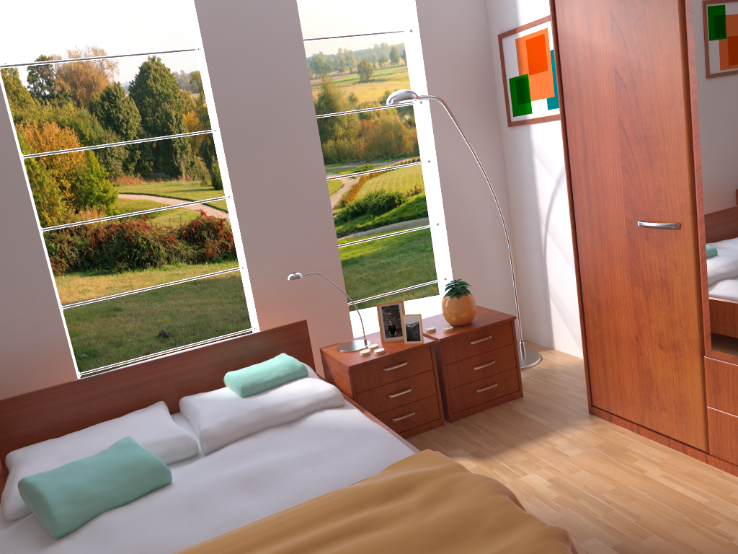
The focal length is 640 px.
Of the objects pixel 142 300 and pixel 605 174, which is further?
pixel 142 300

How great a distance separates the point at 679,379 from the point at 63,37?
4.59 m

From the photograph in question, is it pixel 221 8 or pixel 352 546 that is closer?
pixel 352 546

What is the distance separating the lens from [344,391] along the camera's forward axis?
2.93 m

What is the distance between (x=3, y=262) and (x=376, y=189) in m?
3.23

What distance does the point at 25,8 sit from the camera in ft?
14.8

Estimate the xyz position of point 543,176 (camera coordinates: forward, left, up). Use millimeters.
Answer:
(3563, -974, 560)

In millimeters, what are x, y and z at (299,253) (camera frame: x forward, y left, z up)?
(3394, 369, 124)

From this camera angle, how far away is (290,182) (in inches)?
131

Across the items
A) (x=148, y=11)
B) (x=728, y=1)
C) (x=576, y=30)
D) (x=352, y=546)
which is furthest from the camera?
(x=148, y=11)

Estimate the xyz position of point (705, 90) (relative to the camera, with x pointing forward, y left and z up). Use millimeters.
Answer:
(2053, -1080, 599)

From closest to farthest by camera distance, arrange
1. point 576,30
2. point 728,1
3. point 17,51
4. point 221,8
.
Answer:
point 728,1 < point 576,30 < point 221,8 < point 17,51

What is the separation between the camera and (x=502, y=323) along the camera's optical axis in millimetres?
3133

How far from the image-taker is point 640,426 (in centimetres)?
267

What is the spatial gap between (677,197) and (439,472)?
1269 millimetres

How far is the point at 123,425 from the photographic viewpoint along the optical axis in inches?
104

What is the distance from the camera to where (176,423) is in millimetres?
2793

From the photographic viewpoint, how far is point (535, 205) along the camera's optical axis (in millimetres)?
3689

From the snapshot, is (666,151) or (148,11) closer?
(666,151)

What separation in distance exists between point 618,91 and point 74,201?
13.0ft

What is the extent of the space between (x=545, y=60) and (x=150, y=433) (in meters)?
2.62

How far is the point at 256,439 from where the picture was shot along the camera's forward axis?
2480 millimetres

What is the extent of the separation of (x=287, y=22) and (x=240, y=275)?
258 centimetres
